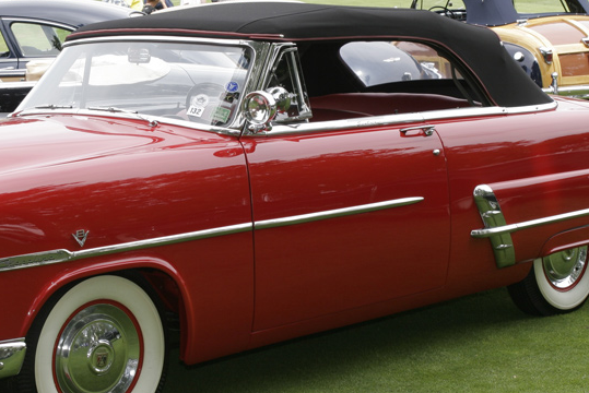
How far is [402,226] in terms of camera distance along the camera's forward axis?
15.3 feet

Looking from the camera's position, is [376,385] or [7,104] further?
[7,104]

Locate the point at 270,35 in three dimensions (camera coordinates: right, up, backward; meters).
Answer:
(-0.10, 0.69, -4.39)

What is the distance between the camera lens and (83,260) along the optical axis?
361 cm

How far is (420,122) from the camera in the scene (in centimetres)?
487

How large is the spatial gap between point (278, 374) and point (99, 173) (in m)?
1.54

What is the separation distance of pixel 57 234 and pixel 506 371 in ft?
7.60

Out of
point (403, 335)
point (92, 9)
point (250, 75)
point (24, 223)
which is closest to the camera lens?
point (24, 223)

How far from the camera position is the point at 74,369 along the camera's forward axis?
12.3 ft

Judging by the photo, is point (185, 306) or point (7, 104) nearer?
point (185, 306)

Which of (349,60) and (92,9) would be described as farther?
(92,9)

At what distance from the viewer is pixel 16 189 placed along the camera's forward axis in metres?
3.48

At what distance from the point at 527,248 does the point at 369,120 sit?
1.14m

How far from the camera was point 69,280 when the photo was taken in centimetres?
357

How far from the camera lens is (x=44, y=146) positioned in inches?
154

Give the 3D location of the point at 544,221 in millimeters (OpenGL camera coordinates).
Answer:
(1232, -121, -5226)

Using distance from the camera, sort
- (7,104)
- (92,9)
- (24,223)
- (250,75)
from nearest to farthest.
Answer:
(24,223) → (250,75) → (7,104) → (92,9)

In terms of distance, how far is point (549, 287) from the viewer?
569 centimetres

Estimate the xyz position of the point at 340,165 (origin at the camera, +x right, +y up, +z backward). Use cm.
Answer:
(19, 13, -442)

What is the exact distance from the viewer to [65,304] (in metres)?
3.67

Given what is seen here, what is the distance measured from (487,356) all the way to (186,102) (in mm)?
1943

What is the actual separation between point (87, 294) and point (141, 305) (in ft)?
0.90

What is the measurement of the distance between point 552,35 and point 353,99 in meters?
7.65
